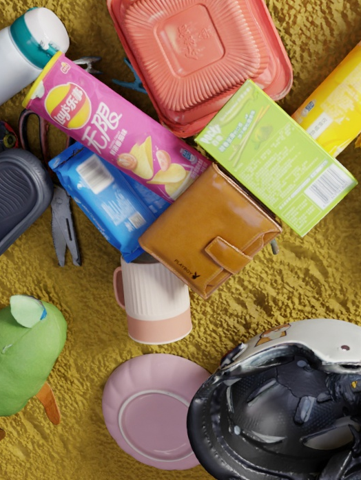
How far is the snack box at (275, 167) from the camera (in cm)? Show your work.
Opposite edges: (221, 109), (330, 210)
Actual size across the view ≈ 15.6 cm
Size in the image = √((330 − 221)² + (210 − 109)²) = 149 px
Focal length ≈ 630 px
Depth = focal length × actual size / size in the image = 630 × 15.6 / 149 = 66.0 cm
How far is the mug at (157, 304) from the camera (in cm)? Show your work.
Opposite edges: (146, 253), (146, 344)
Actual size across the view ≈ 11.6 cm
Size in the image = 344 − 253 = 91 px
Depth = focal length × actual size / size in the image = 630 × 11.6 / 91 = 80.3 cm
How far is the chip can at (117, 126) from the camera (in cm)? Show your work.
Opposite edges: (37, 76), (189, 185)
Actual size across the view ≈ 20.6 cm
Size in the image = √((189 − 37)² + (185 − 76)²) = 187 px
Depth = focal length × actual size / size in the image = 630 × 20.6 / 187 = 69.4 cm
